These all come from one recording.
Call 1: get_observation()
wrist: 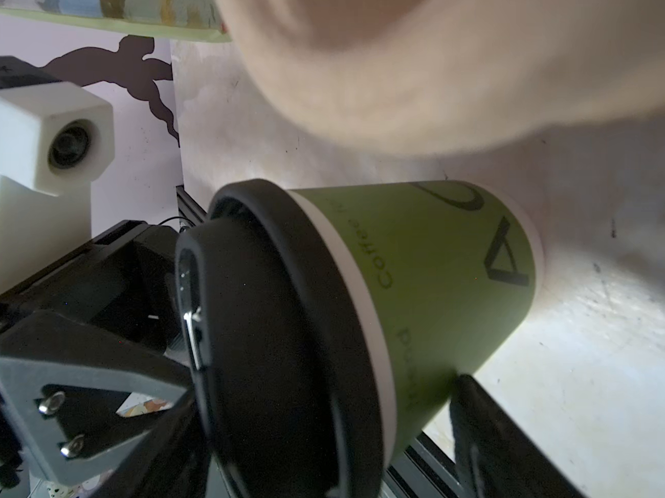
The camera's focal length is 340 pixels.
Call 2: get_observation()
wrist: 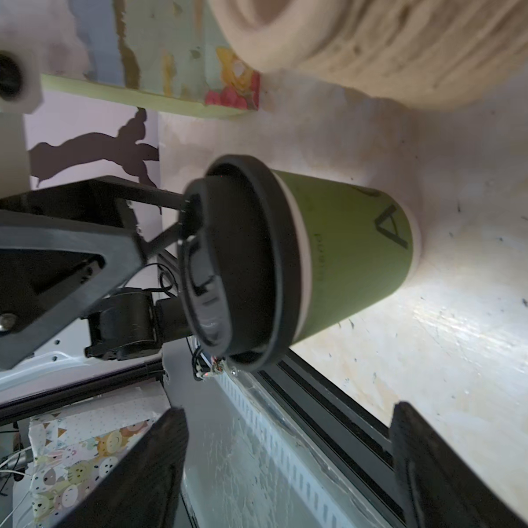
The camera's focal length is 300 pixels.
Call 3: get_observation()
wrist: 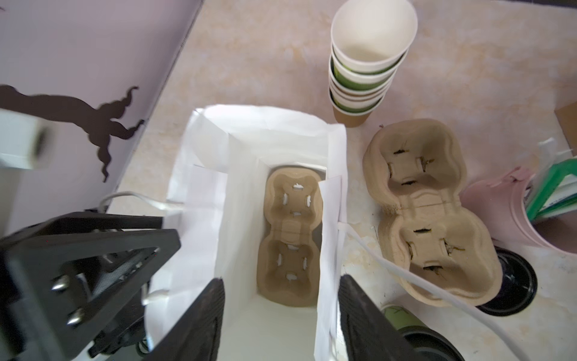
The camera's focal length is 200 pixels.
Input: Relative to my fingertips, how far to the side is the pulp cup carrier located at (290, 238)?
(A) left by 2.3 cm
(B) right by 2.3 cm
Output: B
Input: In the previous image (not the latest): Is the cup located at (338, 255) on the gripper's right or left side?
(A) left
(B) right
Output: B
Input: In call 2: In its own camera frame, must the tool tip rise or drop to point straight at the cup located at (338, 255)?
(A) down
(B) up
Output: B
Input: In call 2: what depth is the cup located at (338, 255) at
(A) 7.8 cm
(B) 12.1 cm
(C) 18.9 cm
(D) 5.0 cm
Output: B
